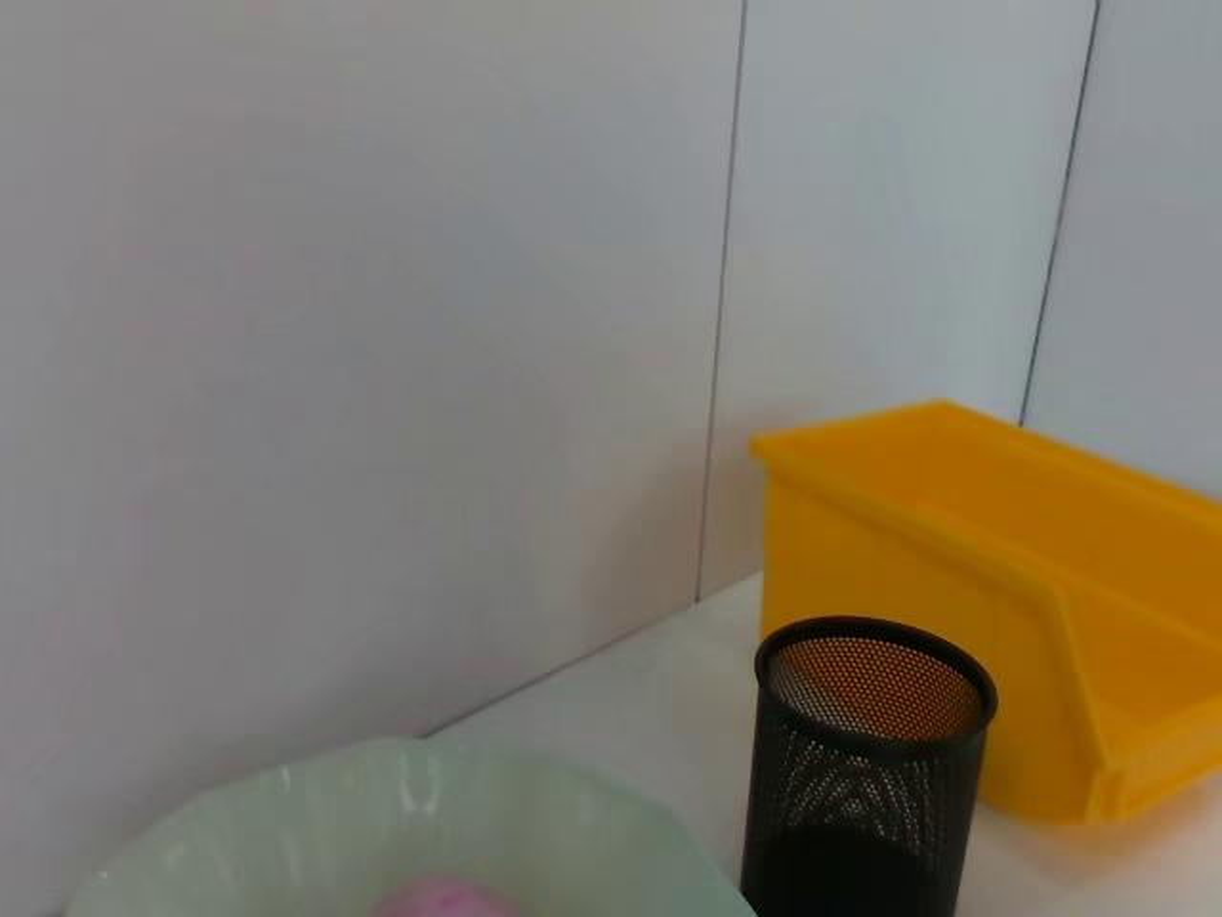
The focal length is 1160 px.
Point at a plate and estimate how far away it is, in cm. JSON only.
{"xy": [384, 805], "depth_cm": 42.8}
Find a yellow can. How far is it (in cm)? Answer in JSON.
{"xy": [1012, 575], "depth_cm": 45.7}
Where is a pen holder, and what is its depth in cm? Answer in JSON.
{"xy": [869, 767], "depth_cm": 37.7}
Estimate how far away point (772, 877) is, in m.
0.41
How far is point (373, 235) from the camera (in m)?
0.43
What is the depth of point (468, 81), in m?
0.44
